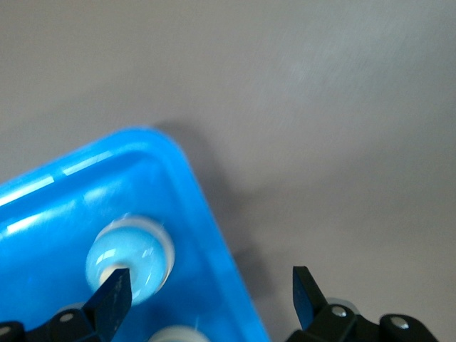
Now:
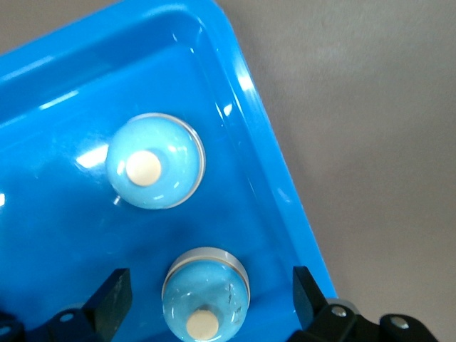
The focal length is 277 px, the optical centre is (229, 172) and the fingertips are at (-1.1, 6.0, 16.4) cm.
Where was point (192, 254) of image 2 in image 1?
[167, 333]
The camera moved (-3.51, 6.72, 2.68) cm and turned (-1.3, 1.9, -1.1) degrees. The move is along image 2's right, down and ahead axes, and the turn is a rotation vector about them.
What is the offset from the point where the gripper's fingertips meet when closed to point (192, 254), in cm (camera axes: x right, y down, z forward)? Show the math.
In image 1: (167, 333)
Lens distortion: small
Without the rotation = (167, 333) rotated by (1.3, -1.9, 1.1) degrees = (155, 325)
Disparity in y = 325 - 254 = 71 px
Pixels from centre = 325 - 172 = 153 px
Depth = (focal length × move down - pixels from centre × move ahead) / disparity = (277 × 6.72 - 153 × 2.68) / 71 = (1861.44 - 410.04) / 71 = 1451.4 / 71 = 20.4 cm
Right of the camera = (x - centre x) × depth / focal length = (192 - 229) × 20.4 / 277 = -2.7 cm
Down from the camera = (y - centre y) × depth / focal length = (254 - 172) × 20.4 / 277 = 6.0 cm
Offset = (right, down, depth) - fingertips = (-2.7, 6.0, 20.4) - (-1.1, 6.0, 16.4) = (-1.6, 0.0, 4.0) cm
Between the fingers? no
